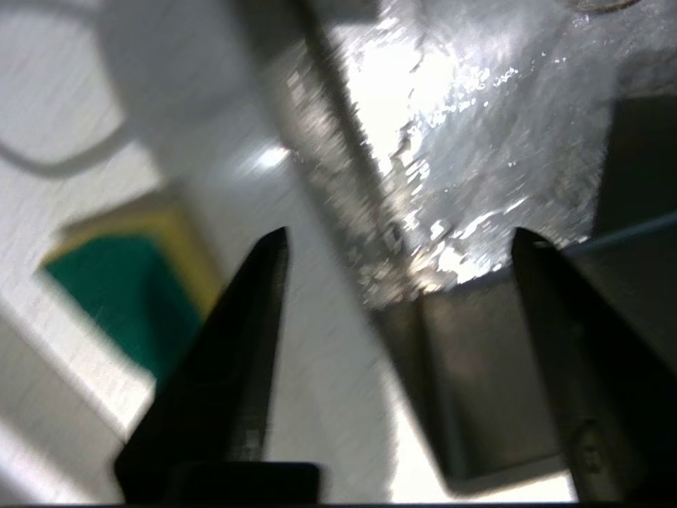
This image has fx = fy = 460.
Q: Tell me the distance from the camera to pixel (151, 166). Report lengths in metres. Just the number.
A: 0.182
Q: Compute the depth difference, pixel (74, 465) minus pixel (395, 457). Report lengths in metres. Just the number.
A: -0.049
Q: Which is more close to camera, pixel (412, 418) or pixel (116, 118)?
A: pixel (116, 118)
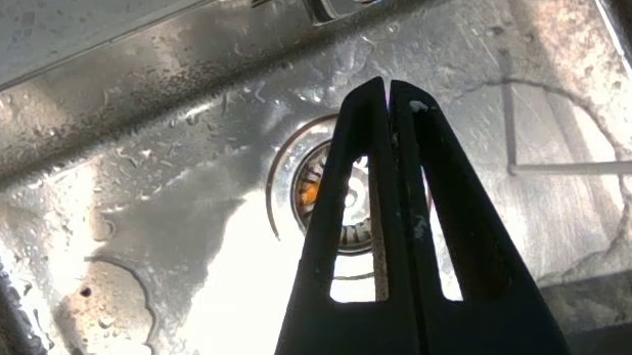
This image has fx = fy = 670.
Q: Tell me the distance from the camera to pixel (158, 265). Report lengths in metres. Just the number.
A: 0.395
